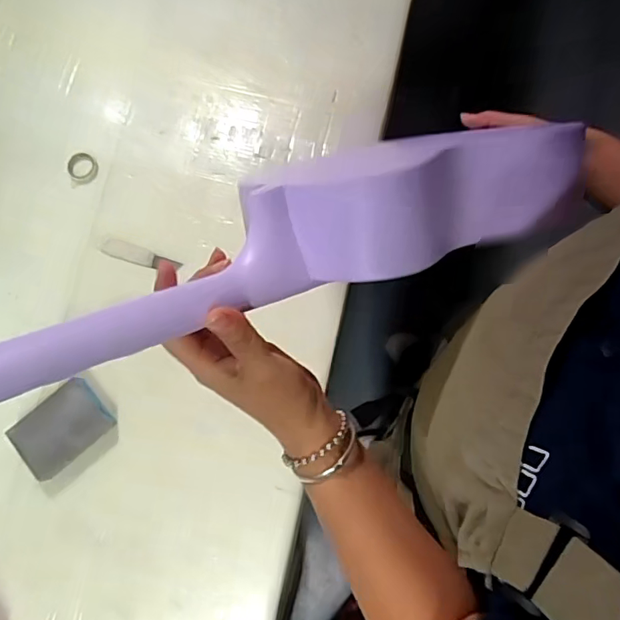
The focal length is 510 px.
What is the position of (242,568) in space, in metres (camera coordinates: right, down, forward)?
(-0.074, 0.283, 0.553)

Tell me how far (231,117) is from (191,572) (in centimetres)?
53.9

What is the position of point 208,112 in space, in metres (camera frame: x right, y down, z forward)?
(-0.129, -0.252, 0.645)

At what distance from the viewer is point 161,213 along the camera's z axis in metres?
0.627

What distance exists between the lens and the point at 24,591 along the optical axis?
1.824 feet

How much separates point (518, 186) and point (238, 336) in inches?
8.84

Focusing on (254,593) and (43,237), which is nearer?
(254,593)

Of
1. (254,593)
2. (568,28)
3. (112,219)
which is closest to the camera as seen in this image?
(254,593)

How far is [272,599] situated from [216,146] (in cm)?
53.4

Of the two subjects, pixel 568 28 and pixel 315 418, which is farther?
pixel 568 28

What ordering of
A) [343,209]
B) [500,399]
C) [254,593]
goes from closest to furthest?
[500,399] → [343,209] → [254,593]

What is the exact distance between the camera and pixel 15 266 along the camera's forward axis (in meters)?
0.633

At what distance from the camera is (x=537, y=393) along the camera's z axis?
0.802 ft

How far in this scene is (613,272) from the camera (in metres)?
0.259

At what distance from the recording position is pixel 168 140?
0.644 m

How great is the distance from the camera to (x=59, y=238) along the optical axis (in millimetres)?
637

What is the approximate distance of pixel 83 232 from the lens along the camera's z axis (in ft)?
2.079

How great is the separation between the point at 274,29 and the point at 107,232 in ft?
1.083

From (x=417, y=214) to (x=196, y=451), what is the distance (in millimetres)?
397

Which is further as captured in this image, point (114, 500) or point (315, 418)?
point (114, 500)

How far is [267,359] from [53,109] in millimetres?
538

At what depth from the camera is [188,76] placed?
0.656 meters

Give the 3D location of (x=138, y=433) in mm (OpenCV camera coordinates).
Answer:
(-196, 141, 578)
